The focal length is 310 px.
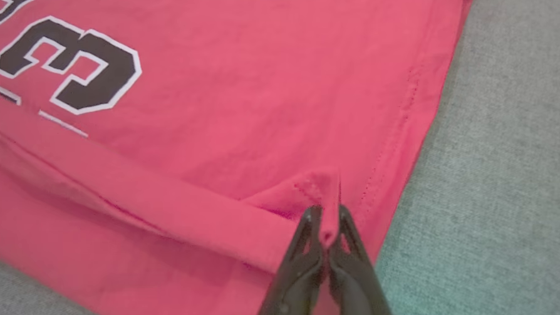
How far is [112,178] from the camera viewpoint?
0.131 meters

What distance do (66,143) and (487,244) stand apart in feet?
0.599

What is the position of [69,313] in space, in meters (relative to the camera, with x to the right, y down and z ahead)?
(-0.084, 0.063, 0.127)

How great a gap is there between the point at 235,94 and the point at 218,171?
0.133 feet

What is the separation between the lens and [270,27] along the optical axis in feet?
0.576

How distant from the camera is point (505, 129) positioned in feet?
0.448

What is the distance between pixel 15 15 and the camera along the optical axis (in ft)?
0.639

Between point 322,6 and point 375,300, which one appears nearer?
point 375,300

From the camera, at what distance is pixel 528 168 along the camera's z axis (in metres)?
0.127

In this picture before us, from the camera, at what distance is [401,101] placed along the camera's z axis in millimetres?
147

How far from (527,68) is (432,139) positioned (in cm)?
7.5

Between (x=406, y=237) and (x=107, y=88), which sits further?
(x=107, y=88)

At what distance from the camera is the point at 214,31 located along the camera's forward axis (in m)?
0.177

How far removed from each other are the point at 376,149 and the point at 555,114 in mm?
95

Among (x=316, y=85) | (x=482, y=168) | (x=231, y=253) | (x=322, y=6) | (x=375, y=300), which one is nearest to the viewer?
(x=375, y=300)

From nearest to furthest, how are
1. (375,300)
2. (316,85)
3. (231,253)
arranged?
(375,300) < (231,253) < (316,85)

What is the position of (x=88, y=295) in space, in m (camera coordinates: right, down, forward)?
(-0.075, 0.054, 0.124)

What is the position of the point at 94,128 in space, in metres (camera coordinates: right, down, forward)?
(-0.085, -0.013, 0.156)

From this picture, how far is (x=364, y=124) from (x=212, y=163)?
72mm

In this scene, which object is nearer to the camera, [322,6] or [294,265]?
[294,265]

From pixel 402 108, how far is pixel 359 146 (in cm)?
2.9

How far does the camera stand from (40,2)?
198 millimetres

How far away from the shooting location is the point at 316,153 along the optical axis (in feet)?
0.456
